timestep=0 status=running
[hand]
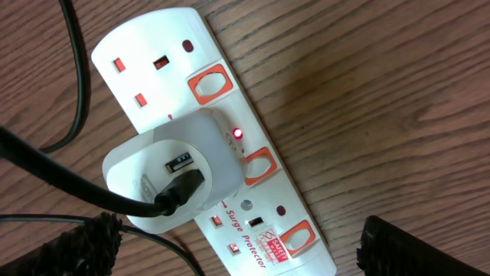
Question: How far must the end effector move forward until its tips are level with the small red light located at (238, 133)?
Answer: 5.9cm.

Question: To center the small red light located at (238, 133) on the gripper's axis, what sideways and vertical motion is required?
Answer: 0.3cm left, 1.3cm up.

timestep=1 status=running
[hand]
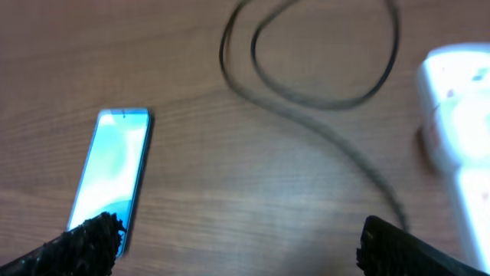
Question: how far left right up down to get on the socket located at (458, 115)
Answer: 15.5cm right, 1.2cm up.

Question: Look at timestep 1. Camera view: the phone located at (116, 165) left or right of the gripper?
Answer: Left.

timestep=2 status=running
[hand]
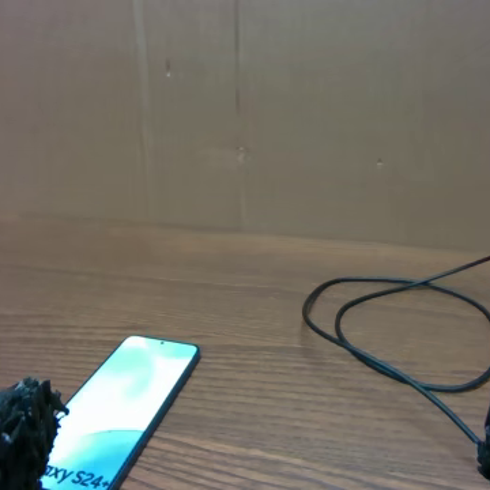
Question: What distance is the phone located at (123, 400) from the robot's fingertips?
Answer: 29.0cm.

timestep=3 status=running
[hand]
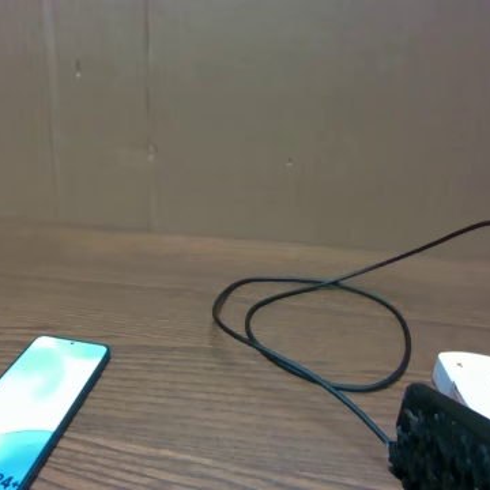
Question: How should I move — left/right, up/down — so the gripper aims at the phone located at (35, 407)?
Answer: 11.8cm left, 18.4cm down.

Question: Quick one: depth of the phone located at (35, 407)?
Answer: 33.8cm.

